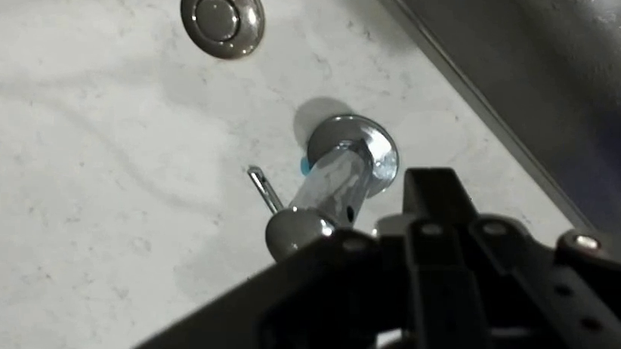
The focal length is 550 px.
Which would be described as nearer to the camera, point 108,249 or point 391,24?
point 391,24

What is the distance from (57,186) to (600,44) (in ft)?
1.404

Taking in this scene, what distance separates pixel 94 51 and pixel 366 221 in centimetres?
18.5

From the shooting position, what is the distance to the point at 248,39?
28.4cm

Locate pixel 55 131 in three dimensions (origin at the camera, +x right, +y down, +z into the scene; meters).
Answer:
(-0.164, -0.028, 0.361)

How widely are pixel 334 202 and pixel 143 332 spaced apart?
0.858ft

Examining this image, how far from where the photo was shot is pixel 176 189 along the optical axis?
1.159 ft

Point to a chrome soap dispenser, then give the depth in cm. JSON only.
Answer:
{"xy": [335, 186], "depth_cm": 25.1}

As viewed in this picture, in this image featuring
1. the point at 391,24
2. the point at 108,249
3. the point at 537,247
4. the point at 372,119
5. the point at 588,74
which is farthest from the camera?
the point at 588,74

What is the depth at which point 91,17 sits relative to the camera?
30.9cm

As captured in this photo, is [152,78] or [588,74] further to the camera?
[588,74]

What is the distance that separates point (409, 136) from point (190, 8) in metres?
0.132

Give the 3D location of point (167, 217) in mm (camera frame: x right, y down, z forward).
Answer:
(-93, 28, 368)

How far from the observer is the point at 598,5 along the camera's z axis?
0.432 m

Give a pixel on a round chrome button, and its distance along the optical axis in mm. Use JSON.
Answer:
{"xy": [222, 14], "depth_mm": 282}

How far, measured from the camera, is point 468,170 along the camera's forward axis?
0.934 feet

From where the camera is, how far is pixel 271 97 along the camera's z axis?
299 mm

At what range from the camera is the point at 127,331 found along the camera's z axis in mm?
442

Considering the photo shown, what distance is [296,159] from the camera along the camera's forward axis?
1.030ft
